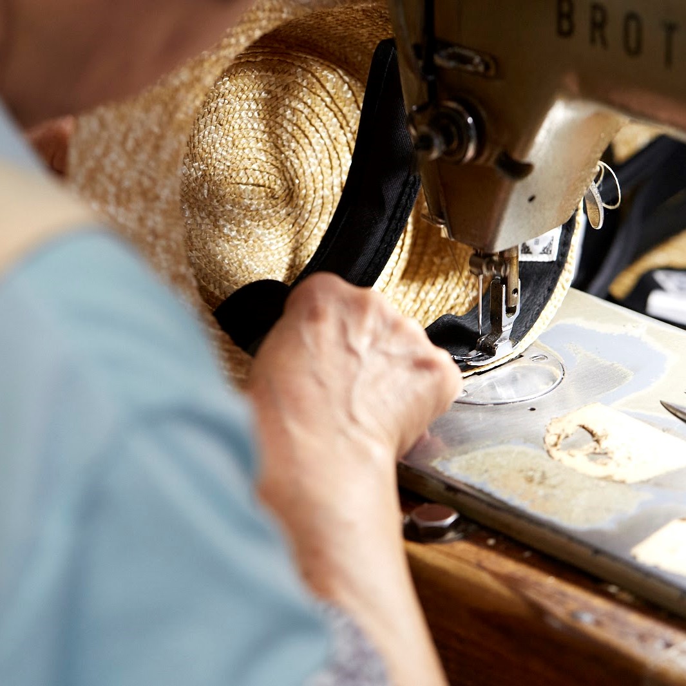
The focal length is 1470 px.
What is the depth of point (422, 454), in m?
0.544
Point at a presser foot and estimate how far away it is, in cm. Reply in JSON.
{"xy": [498, 328], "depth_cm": 60.2}
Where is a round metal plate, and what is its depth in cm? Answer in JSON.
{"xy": [516, 380], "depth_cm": 59.3}
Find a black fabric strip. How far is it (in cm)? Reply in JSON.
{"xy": [354, 212], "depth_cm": 67.7}
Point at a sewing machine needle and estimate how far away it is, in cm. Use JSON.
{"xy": [479, 303], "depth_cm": 60.1}
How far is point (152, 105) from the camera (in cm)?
52.3
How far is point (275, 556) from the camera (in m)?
0.355
